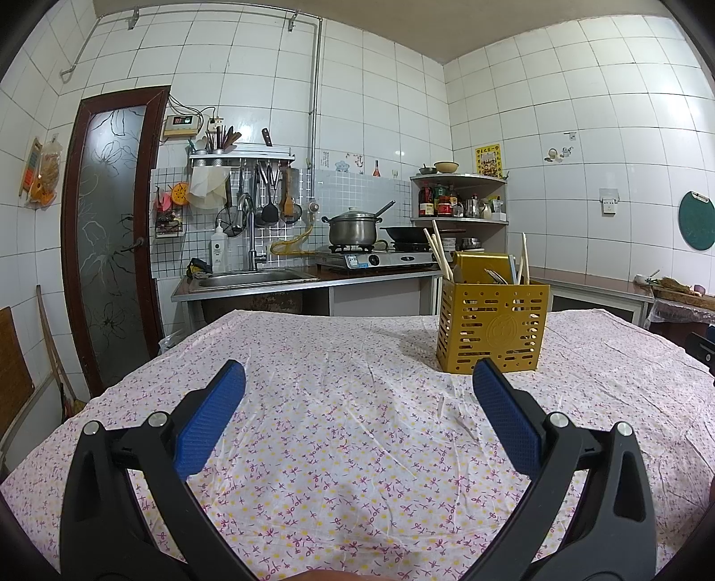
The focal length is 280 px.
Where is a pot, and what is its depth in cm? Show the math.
Position in the image: (351, 229)
Edge pixels: (358, 210), (364, 246)
Size in the image = √((364 - 358)² + (246 - 210)²) = 36 px
Physical size ≈ 18.5 cm
Depth = focal length · physical size / size in the image = 280 · 18.5 / 36 = 143.9 cm
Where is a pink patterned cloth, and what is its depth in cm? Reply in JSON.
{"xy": [356, 456], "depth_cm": 21.2}
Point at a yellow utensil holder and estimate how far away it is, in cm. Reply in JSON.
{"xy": [497, 321], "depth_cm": 34.2}
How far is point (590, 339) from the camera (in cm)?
41.4
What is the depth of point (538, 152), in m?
1.546
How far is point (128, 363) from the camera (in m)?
1.183
